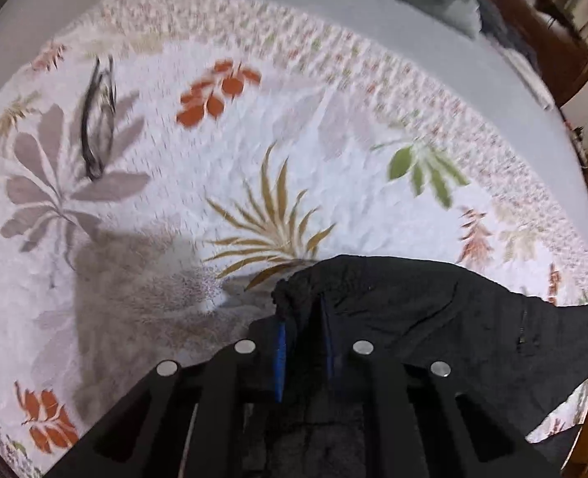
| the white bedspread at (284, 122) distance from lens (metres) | 0.20 |
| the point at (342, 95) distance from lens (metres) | 0.23 |
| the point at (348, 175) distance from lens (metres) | 0.20 |
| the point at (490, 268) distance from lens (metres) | 0.24 |
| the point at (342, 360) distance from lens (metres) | 0.07 |
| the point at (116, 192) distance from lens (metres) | 0.14 |
